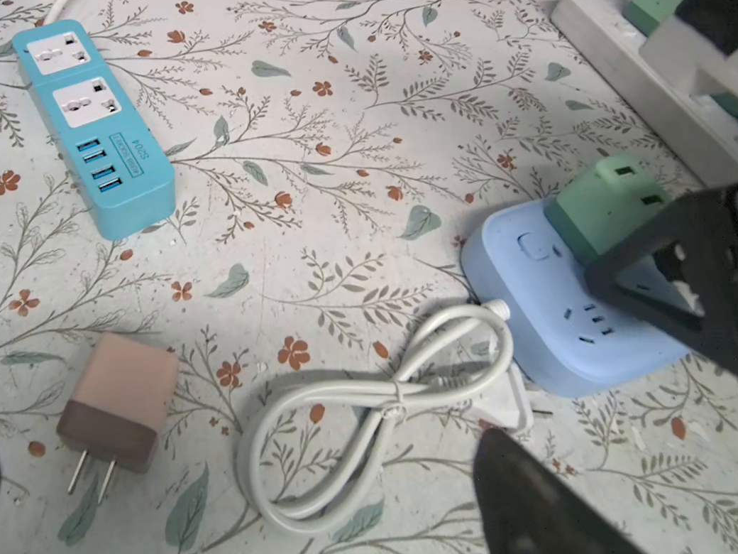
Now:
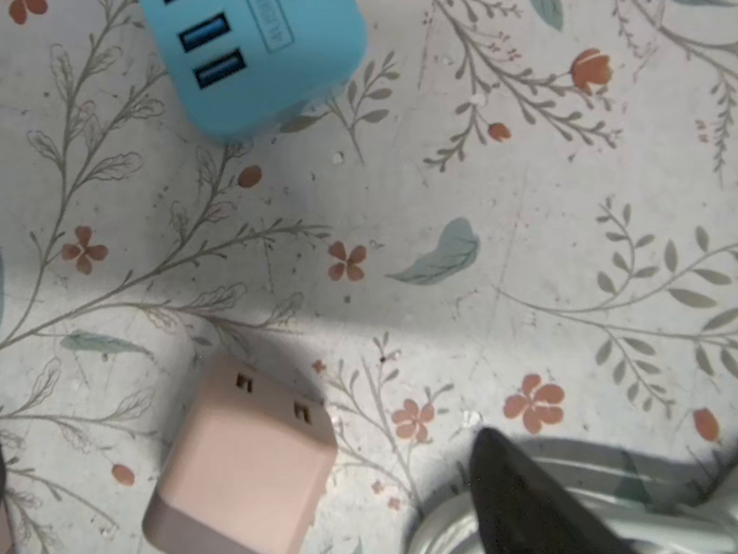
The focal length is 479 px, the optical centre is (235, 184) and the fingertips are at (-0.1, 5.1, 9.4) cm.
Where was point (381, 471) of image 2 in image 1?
[214, 410]
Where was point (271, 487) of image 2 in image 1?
[142, 376]
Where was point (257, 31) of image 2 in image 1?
[127, 170]
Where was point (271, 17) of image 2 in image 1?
[133, 165]
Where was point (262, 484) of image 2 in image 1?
[136, 375]
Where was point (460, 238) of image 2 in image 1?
[239, 272]
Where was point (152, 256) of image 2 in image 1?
[68, 301]
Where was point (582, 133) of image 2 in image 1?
[285, 223]
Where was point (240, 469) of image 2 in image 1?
[123, 369]
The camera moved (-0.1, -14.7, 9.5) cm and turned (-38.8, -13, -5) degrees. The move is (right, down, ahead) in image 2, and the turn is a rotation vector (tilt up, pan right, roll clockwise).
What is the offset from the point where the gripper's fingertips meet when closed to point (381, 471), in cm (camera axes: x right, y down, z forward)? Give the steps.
In image 1: (214, 410)
Lens distortion: small
Without the rotation = (214, 410) rotated by (38.8, 13, 5) degrees = (321, 71)
Disparity in y = 71 - 471 = -400 px
Pixels from centre = 71 - 184 = -113 px
Depth = (focal length · move down - pixels from centre · move ahead) / disparity = (479 · (-14.7) - (-113) · 9.5) / (-400) = (-7041.3 - (-1073.5)) / (-400) = -5967.8 / (-400) = 14.9 cm
Right of the camera ≈ 4.6 cm
Down from the camera ≈ 8.3 cm
Offset = (right, down, depth) - fingertips = (4.6, 8.3, 14.9) - (-0.1, 5.1, 9.4) = (4.7, 3.2, 5.5) cm
Between the fingers? no
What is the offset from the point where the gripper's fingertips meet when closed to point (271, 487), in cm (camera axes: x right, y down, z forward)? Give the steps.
In image 1: (142, 376)
Lens distortion: small
Without the rotation = (142, 376) rotated by (38.8, 13, 5) degrees = (256, 33)
Disparity in y = 33 - 487 = -454 px
Pixels from centre = 33 - 184 = -151 px
Depth = (focal length · move down - pixels from centre · move ahead) / disparity = (479 · (-14.7) - (-151) · 9.5) / (-454) = (-7041.3 - (-1434.5)) / (-454) = -5606.8 / (-454) = 12.3 cm
Right of the camera ≈ 0.9 cm
Down from the camera ≈ 7.2 cm
Offset = (right, down, depth) - fingertips = (0.9, 7.2, 12.3) - (-0.1, 5.1, 9.4) = (1.0, 2.1, 2.9) cm
Between the fingers? no
